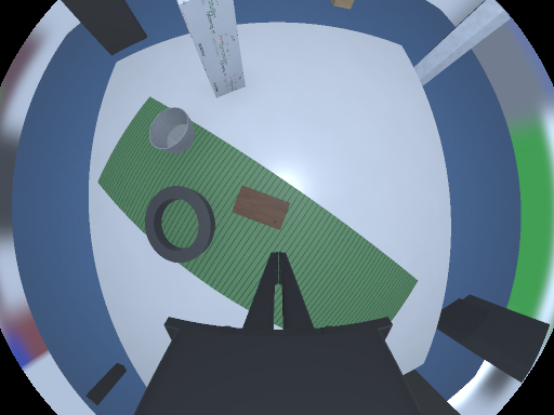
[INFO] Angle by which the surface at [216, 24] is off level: 90°
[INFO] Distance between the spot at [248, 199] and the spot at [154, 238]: 15.6cm
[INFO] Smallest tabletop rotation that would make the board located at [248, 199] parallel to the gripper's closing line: 20°
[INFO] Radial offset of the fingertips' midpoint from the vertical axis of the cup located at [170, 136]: 21.4cm
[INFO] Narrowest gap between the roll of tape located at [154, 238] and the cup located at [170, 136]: 5.1cm
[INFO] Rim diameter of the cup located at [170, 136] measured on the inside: 6.4cm
